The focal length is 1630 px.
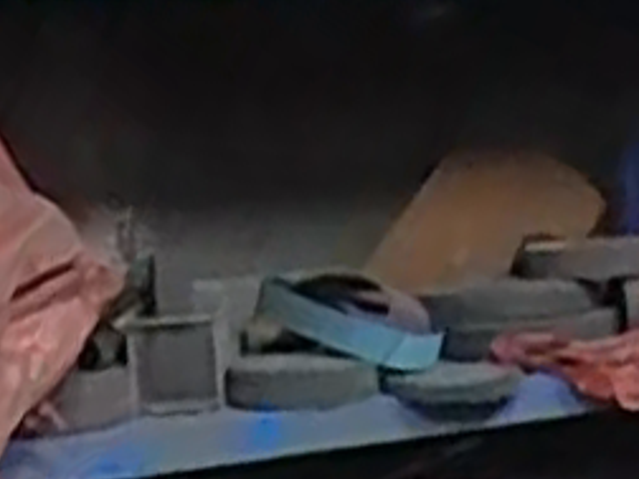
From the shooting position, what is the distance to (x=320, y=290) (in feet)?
7.036

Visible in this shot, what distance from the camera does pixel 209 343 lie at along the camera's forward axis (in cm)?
194.5

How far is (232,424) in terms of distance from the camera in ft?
6.424

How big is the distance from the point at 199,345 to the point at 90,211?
545 mm

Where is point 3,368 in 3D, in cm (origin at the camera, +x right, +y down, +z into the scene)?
(-32.5, 13.3, 167.7)

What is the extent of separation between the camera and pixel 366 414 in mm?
1940

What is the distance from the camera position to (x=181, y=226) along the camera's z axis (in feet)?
8.152

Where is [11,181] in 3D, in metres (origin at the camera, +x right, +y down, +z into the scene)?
(-0.321, -0.061, 1.698)

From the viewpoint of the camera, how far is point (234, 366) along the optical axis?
1966 millimetres

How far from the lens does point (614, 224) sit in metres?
2.381

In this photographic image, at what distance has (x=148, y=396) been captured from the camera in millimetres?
2012

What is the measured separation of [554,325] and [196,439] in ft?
1.870

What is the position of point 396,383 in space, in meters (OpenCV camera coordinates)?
(0.096, 0.179, 2.011)

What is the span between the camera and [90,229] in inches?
96.62
